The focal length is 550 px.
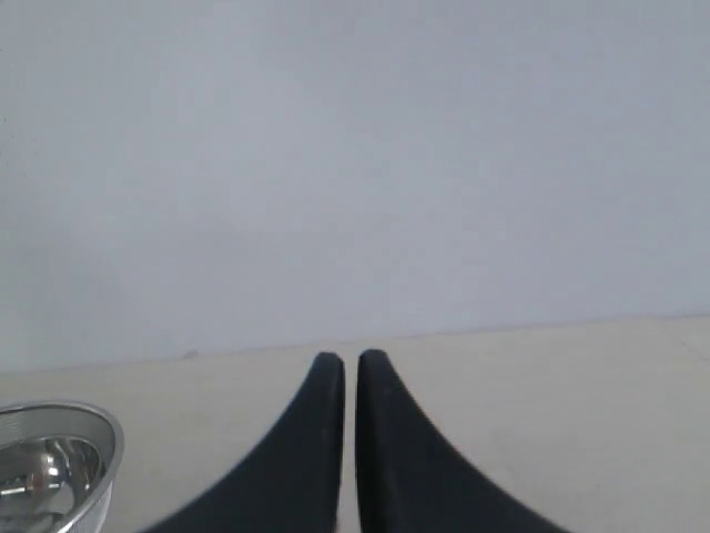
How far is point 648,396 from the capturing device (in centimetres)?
54.0

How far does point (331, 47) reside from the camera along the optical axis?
0.586 meters

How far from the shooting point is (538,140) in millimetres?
623

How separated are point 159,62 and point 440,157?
0.326 meters

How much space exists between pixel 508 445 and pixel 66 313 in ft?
1.801

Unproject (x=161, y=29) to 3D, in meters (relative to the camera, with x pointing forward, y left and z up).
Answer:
(0.582, 0.202, 0.226)

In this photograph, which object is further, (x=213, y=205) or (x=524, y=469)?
(x=213, y=205)

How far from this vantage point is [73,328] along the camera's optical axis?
2.305 feet

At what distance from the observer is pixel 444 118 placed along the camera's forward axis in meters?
0.615

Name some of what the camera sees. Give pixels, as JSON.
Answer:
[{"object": "mesh bowl", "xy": [50, 460]}]

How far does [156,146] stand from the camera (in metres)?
0.626

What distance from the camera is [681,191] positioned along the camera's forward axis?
2.113 feet

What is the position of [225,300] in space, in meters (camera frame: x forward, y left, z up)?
(0.690, 0.161, -0.072)

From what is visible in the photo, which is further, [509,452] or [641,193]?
[641,193]

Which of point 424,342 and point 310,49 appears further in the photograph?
point 424,342

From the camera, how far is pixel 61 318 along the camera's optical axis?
69.8 centimetres

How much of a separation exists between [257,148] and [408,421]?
22.42 inches
